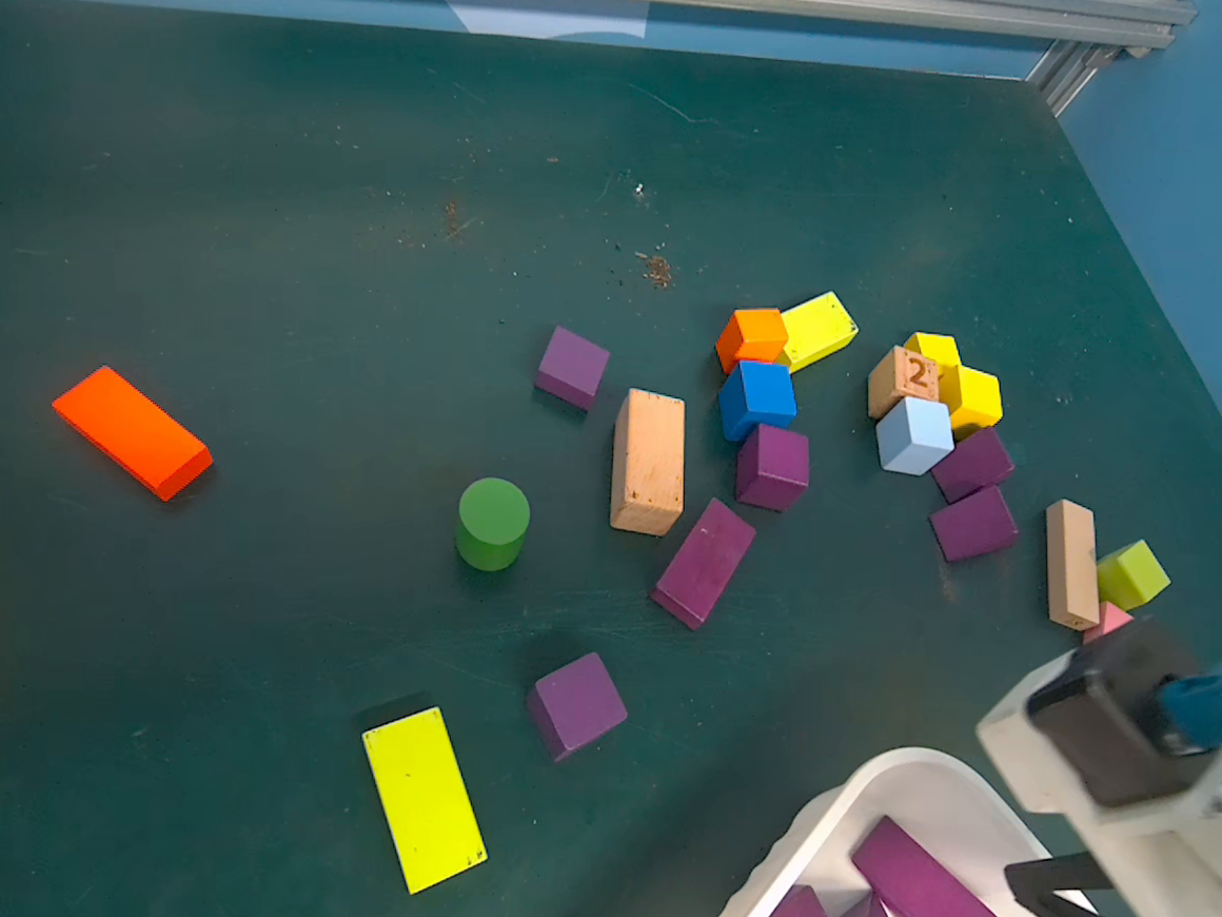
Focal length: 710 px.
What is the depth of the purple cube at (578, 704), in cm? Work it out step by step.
Physical size ≈ 3.4 cm
Endpoints: (537, 726), (614, 686)
Size in the image = √((614 − 537)² + (726 − 686)²) = 87 px
Depth = focal length × physical size ÷ size in the image = 710 × 3.4 ÷ 87 = 27.7 cm
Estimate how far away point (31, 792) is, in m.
0.24
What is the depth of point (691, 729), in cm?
32.9
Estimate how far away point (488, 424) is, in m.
0.34
